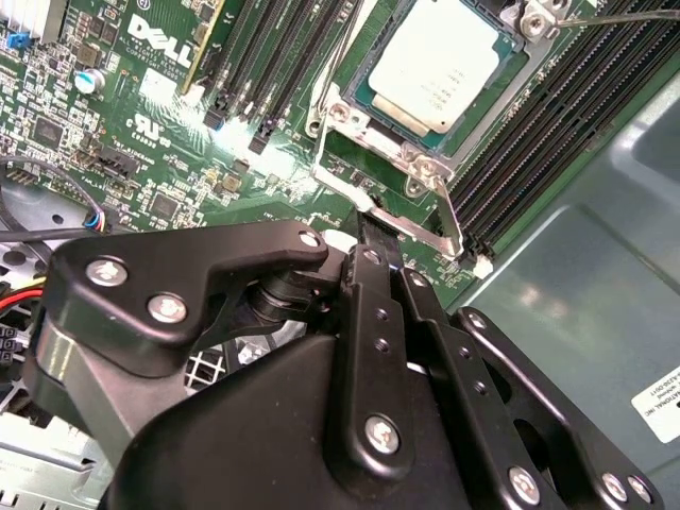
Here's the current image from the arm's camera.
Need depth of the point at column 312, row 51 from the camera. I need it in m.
0.171 meters
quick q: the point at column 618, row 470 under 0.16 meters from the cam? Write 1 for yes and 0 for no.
1
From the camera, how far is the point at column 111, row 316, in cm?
6.4 centimeters
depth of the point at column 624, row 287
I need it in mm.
157 millimeters
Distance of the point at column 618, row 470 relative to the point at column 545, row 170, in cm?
14.7 centimeters
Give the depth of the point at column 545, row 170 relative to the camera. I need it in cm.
20.0 centimeters
